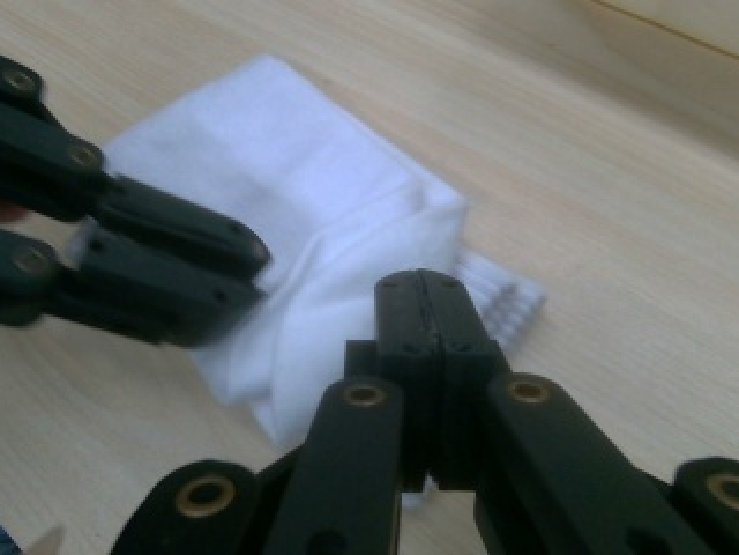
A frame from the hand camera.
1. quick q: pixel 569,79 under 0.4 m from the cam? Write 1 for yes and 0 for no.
1
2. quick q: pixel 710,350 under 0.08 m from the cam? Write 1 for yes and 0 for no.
0
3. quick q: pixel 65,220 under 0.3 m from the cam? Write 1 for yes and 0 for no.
1
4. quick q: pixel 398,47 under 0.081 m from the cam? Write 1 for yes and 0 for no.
0
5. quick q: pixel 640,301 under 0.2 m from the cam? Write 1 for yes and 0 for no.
1
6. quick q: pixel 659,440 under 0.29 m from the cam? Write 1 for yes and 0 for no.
1
